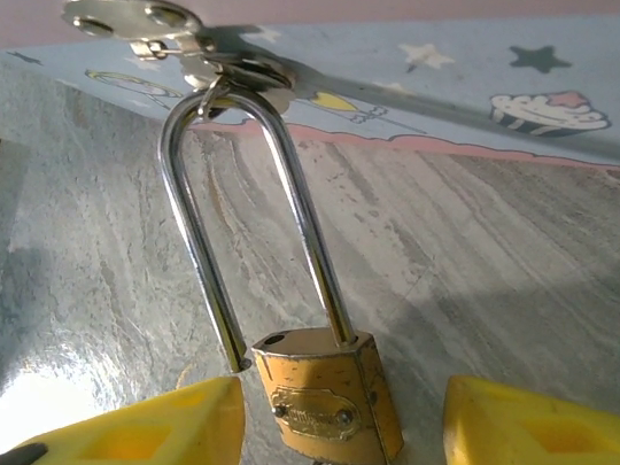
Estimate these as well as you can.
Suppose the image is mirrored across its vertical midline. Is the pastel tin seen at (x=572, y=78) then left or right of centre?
left
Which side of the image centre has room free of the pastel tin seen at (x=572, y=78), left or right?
left
